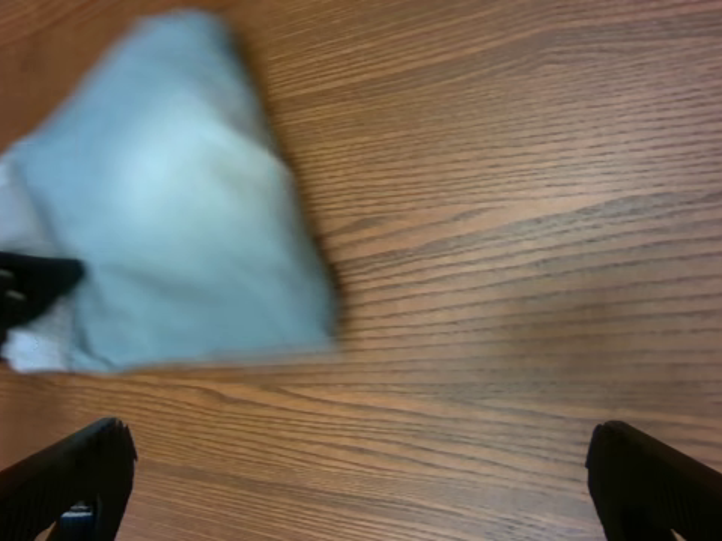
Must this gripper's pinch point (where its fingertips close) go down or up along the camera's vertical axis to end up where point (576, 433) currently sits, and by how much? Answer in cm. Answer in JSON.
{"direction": "down", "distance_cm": 6.1}

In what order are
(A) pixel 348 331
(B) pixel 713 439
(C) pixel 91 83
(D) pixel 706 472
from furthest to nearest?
(C) pixel 91 83
(A) pixel 348 331
(B) pixel 713 439
(D) pixel 706 472

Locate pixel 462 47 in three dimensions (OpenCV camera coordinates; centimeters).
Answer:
(6.4, -14.1, 30.6)

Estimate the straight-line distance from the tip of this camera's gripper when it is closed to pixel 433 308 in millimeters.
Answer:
227

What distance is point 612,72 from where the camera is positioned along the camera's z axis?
0.273 m

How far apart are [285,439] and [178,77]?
283 mm

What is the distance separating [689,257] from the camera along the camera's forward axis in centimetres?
26.0

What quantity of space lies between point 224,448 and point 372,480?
126 millimetres

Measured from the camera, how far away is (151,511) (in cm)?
41.8

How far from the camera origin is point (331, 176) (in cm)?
34.4

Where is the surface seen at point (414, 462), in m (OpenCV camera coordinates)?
(0.035, 0.127, 0.324)

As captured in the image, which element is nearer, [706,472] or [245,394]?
[706,472]

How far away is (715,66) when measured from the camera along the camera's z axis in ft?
0.833

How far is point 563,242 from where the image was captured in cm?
28.5

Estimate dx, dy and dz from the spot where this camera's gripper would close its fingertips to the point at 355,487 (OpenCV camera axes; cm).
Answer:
(-0.3, 11.8, 24.6)

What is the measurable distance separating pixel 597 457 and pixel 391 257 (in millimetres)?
240

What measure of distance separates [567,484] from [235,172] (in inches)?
11.65

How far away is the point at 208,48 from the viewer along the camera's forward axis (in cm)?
35.8

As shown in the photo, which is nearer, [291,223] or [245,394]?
[291,223]

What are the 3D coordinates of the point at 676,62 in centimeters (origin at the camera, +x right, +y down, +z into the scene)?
(17.0, -11.2, 26.1)

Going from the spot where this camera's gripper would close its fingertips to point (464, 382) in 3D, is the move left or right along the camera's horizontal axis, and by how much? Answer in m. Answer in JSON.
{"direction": "right", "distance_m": 0.066}

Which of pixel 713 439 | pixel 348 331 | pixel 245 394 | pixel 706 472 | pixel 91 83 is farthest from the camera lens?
pixel 91 83

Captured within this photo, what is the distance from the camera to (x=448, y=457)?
31.4 centimetres

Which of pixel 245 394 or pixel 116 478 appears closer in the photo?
pixel 116 478

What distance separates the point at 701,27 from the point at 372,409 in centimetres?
29.4

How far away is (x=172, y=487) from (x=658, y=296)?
39.0 cm

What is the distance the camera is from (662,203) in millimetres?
265
